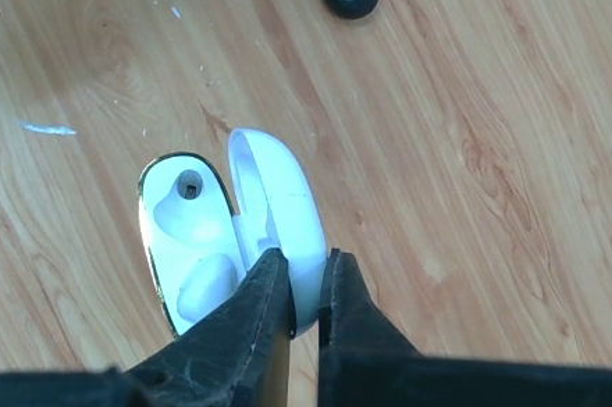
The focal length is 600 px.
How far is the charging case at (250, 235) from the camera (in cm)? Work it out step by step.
Actual size ≈ 4.2 cm
Endpoints: (151, 264), (318, 216)
Size in the image = √((318 − 151)² + (264 − 216)²) = 174 px
Distance from the camera = focal length × actual size / size in the image = 600 × 4.2 / 174 = 14.5 cm
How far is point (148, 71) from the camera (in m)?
0.368
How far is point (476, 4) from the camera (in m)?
0.437
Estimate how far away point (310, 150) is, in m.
0.395
